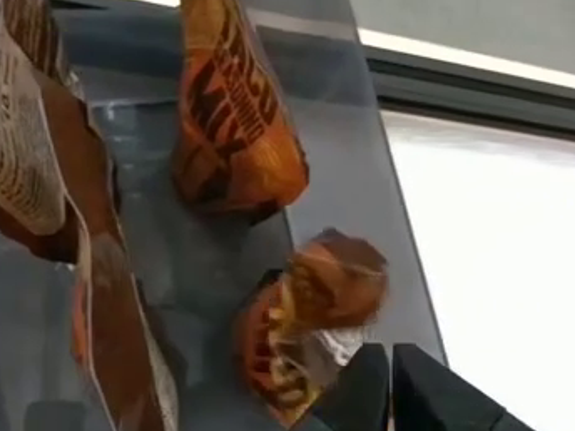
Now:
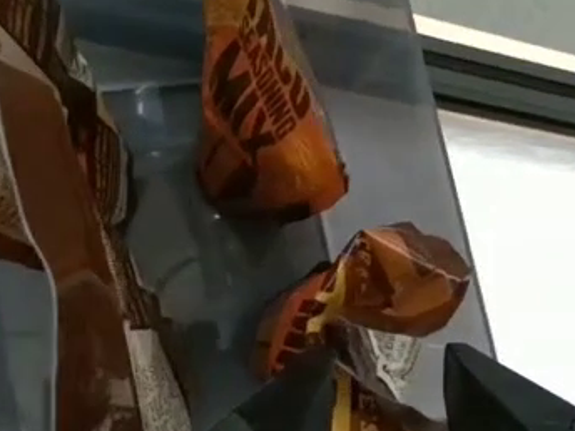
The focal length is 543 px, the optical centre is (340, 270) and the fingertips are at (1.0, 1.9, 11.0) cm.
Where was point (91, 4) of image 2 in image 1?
[75, 29]
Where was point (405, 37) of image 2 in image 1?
[353, 49]
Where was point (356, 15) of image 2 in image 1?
[314, 32]
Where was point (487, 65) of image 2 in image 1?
[428, 70]
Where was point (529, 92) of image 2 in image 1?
[468, 93]
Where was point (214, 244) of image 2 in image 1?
[191, 245]
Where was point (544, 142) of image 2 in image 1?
[484, 137]
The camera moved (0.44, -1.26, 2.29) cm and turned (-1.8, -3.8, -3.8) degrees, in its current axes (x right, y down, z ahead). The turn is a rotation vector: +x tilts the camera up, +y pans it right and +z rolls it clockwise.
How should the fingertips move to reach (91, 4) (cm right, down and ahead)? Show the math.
Same point in image 1: (75, 29)
Lens distortion: small
With the camera's turn undone = (75, 29) rotated by (1.8, 3.8, 3.8) degrees = (131, 0)
Shift in x = 131 - 91 = 40 px
Pixels from centre = 131 - 340 = -209 px
Depth = (focal length * move right - pixels from centre * move ahead) / shift = (543 * 0.44 - (-209) * 2.29) / 40 = (238.92 - (-478.61)) / 40 = 717.53 / 40 = 17.9 cm
Right of the camera ≈ -8.3 cm
Down from the camera ≈ -8.9 cm
Offset = (right, down, depth) - fingertips = (-8.3, -8.9, 17.9) - (1.0, 1.9, 11.0) = (-9.3, -10.8, 6.9) cm
If I closed now, would that point be between the fingertips? no
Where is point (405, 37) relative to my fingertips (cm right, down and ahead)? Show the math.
Same point in image 1: (353, 49)
Lens distortion: small
With the camera's turn undone = (353, 49) rotated by (1.8, 3.8, 3.8) degrees = (405, 30)
Shift in y = 30 - 37 = -7 px, too small to triangulate
Depth ≈ 22.0 cm
Right of the camera = (x - centre x) * depth / focal length = (405 - 340) * 22.0 / 543 = 2.6 cm
Down from the camera = (y - centre y) * depth / focal length = (37 - 270) * 22.0 / 543 = -9.4 cm
Offset = (right, down, depth) - fingertips = (2.6, -9.4, 22.0) - (1.0, 1.9, 11.0) = (1.6, -11.3, 11.0) cm
If I closed now, would that point be between the fingertips? no
